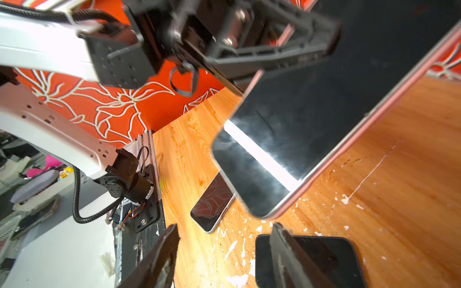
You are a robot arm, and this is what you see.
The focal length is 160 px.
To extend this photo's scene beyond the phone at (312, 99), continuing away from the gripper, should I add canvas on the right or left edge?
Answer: right
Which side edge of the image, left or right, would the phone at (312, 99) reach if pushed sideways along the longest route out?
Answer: left
